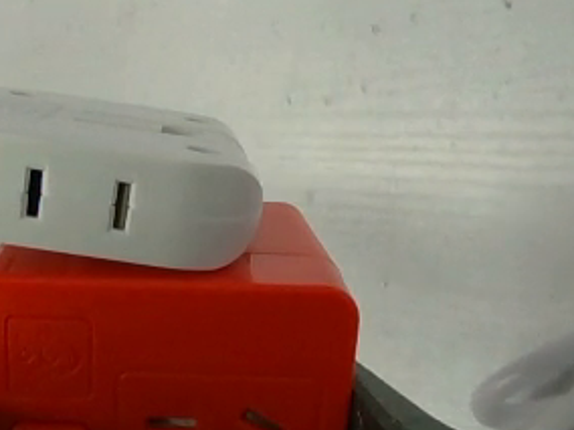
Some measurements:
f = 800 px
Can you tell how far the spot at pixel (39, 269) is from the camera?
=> 11.2 cm
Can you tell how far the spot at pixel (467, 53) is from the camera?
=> 25.9 cm
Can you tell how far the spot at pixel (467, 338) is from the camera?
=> 25.5 cm
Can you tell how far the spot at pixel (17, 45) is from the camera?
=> 39.8 cm
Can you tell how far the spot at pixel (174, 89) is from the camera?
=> 33.2 cm
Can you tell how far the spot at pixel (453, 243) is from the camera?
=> 25.9 cm
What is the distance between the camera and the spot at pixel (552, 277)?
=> 24.2 cm
